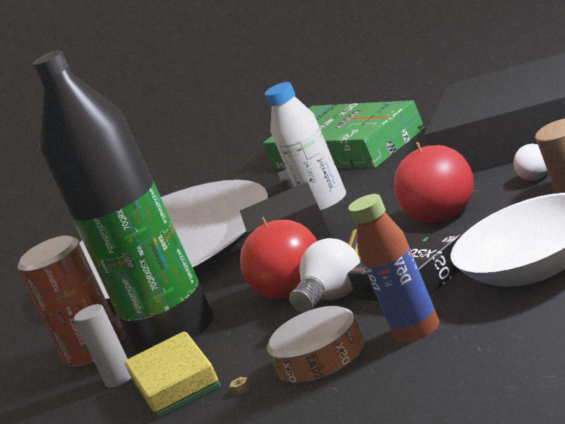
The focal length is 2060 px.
For this image, determine the depth of the bowl near (515, 244). In metres, please. In this image, the depth of the bowl near (515, 244) is roughly 1.92 m.
In this picture, how far from the camera is the bottle near (303, 146) (metres)? The bottle near (303, 146) sits 2.20 m from the camera.
Q: distance between the can near (63, 294) and the point at (475, 257) (metres)? The distance of the can near (63, 294) from the point at (475, 257) is about 0.42 m.
Which of the two, the point at (318, 50) or the point at (126, 333), is further from the camera? As for the point at (318, 50) and the point at (126, 333), the farther away is the point at (318, 50).
Hey, which is nearer the camera, the point at (414, 165) or the point at (318, 46)? Of the point at (414, 165) and the point at (318, 46), nearest the camera position is the point at (414, 165).
How far does the camera sit from the can near (63, 294) (metres)? The photo places the can near (63, 294) at a depth of 2.05 m.
